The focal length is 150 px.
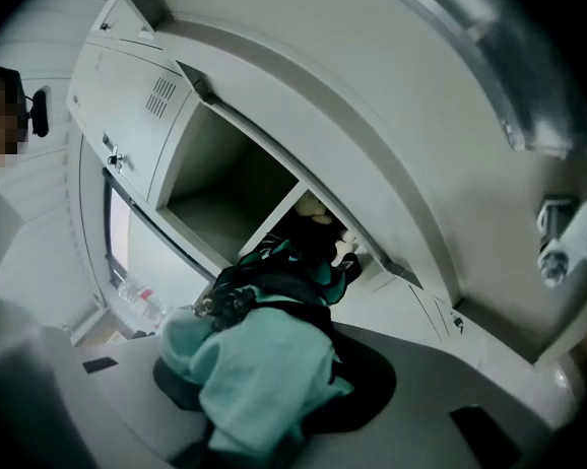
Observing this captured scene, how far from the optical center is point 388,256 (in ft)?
0.810

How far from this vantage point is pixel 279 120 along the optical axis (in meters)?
0.130

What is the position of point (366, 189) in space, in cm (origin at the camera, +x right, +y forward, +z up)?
(6.5, 13.1, 4.1)

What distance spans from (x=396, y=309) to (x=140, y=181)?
62.2 cm

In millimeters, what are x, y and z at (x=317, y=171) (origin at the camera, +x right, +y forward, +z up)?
(31, 190, 81)

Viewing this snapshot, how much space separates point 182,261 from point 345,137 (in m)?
1.626

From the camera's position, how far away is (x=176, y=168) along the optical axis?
0.766ft

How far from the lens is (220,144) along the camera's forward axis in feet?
1.142

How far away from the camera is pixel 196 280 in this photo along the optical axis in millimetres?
1356

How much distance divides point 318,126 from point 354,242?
337mm

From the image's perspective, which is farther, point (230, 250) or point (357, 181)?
point (230, 250)

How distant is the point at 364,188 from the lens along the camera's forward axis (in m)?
0.132

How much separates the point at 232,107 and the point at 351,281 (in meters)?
0.365

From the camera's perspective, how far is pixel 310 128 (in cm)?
10.8

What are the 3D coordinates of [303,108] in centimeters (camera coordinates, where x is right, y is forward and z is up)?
(0.8, 8.9, 8.6)

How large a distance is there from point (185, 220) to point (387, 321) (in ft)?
1.719

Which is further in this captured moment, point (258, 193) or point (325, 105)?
point (258, 193)

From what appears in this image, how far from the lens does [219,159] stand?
16.11 inches

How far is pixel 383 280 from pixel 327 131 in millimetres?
268

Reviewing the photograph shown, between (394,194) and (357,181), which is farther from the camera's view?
(357,181)

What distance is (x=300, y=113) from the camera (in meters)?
0.097

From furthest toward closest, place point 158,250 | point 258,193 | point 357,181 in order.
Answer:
point 158,250, point 258,193, point 357,181

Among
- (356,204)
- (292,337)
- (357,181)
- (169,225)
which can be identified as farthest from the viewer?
(169,225)
